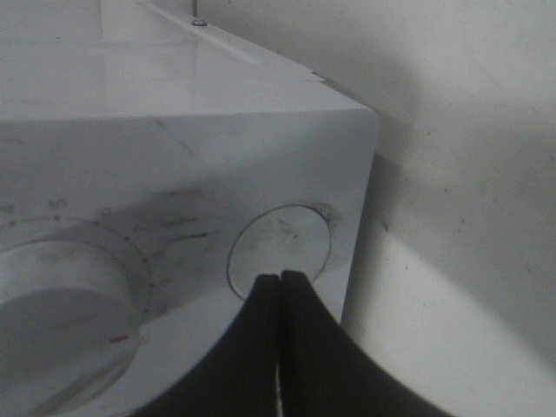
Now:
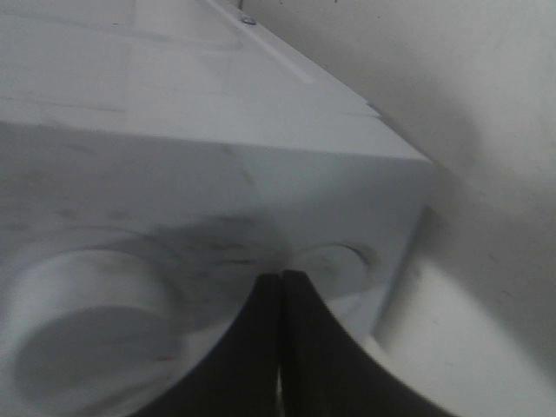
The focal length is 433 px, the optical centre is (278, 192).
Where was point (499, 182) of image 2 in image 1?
[441, 118]
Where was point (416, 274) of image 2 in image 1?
[383, 227]
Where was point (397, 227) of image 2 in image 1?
[350, 179]
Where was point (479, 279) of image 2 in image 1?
[440, 217]
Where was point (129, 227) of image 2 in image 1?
[70, 214]
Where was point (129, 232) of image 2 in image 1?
[72, 219]
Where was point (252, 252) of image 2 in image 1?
[206, 224]
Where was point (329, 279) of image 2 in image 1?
[293, 242]
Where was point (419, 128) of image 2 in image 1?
[362, 84]
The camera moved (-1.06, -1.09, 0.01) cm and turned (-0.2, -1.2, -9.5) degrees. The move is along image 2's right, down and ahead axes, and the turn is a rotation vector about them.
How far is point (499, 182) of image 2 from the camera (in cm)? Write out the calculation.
Same point in image 1: (441, 118)
Lens distortion: small
Without the rotation = (441, 118) rotated by (0.2, 1.2, 9.5) degrees = (462, 145)
Parallax in x = 462 - 499 = -37 px
Pixels from centre = 462 - 278 = 184 px
Depth = (focal length × move right - pixels from centre × move ahead) / parallax = (433 × (-1.06) - 184 × 0.01) / (-37) = (-458.98 - 1.84) / (-37) = -460.82 / (-37) = 12.5 cm
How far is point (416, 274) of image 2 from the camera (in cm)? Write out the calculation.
Same point in image 1: (383, 227)
Lens distortion: small
Without the rotation = (383, 227) rotated by (0.2, 1.2, 9.5) degrees = (385, 243)
Parallax in x = 385 - 416 = -31 px
Pixels from centre = 385 - 278 = 107 px
Depth = (focal length × move right - pixels from centre × move ahead) / parallax = (433 × (-1.06) - 107 × 0.01) / (-31) = (-458.98 - 1.07) / (-31) = -460.05 / (-31) = 14.8 cm
